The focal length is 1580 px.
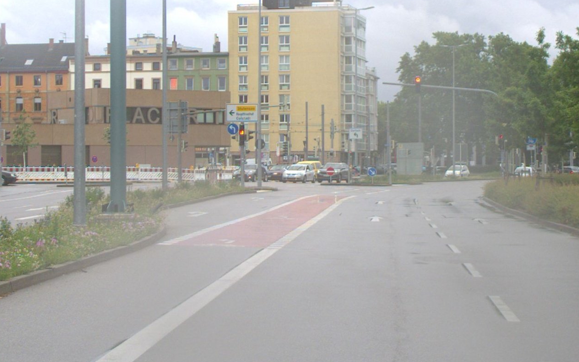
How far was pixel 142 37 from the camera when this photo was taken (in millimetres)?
32048

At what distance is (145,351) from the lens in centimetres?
1169

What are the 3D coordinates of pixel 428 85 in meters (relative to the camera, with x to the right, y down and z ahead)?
(7.01, -4.78, 79.72)

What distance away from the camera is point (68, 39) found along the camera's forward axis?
104 ft

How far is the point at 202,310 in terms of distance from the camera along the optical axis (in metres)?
15.0

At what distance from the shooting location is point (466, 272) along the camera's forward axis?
21742 mm

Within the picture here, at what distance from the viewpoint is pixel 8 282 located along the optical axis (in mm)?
16504

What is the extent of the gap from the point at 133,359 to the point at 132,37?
2118cm

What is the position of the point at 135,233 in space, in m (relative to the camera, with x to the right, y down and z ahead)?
(-2.50, 0.85, 25.55)

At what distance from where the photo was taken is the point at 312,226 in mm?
35483

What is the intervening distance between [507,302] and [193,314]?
3.94 m

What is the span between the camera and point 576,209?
40.6 metres

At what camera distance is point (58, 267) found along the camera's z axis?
61.2 ft

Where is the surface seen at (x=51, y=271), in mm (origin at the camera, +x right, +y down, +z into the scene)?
(-2713, 1028, 17897)
